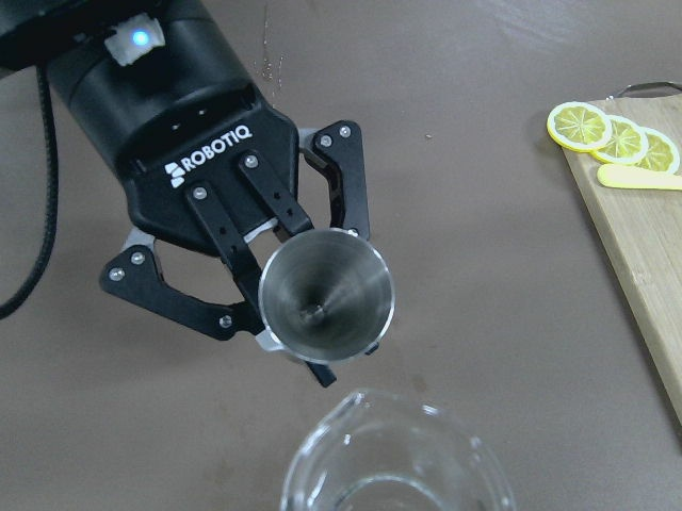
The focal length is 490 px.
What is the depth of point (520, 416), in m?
0.381
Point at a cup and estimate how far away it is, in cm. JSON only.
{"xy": [387, 451], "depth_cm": 36.2}
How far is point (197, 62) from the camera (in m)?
0.189
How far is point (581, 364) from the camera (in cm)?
40.0
